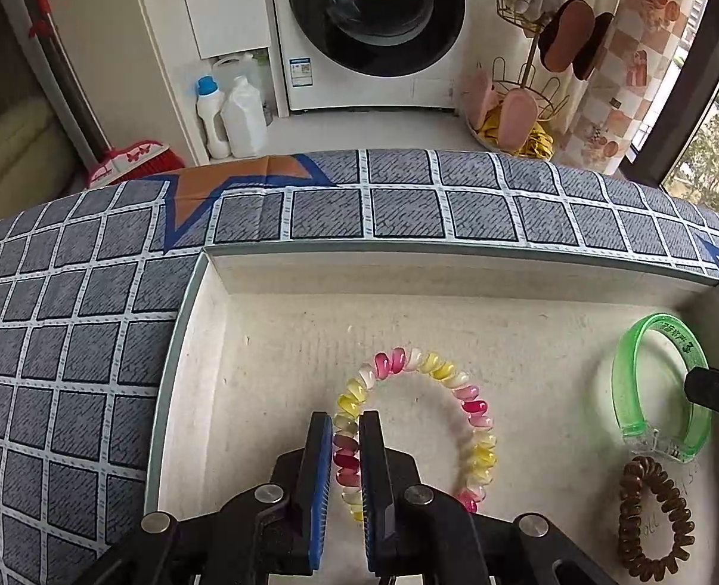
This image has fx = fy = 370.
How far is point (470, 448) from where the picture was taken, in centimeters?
About 13.1 cm from the camera.

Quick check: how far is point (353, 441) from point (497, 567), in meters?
0.072 m

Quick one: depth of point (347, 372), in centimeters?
Looks like 15.0 cm.

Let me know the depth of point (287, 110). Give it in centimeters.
Approximately 118.3 cm.

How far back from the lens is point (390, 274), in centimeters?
The camera is 15.7 cm from point (390, 274).

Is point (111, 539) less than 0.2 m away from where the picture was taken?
yep

